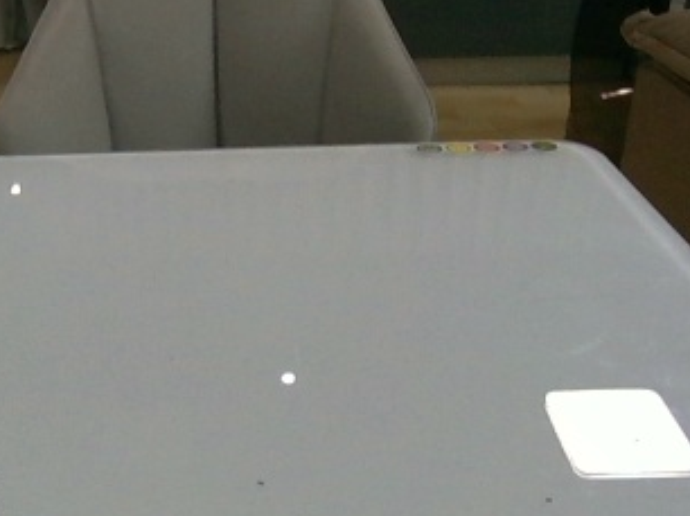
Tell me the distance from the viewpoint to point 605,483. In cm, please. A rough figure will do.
49 cm
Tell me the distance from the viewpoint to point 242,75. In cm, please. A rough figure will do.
100 cm
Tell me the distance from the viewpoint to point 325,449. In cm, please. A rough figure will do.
51 cm
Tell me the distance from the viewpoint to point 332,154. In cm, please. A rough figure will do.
87 cm
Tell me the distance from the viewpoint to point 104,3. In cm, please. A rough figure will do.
97 cm
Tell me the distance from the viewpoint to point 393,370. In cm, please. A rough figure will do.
58 cm
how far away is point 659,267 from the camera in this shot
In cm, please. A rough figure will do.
71 cm
